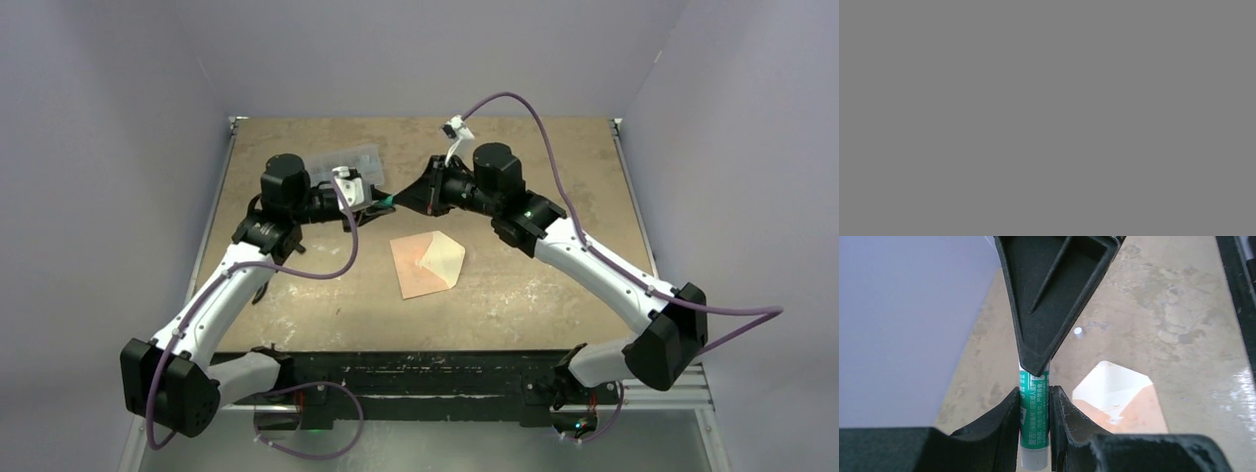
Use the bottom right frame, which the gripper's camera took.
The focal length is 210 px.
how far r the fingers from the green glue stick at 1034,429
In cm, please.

2.9 centimeters

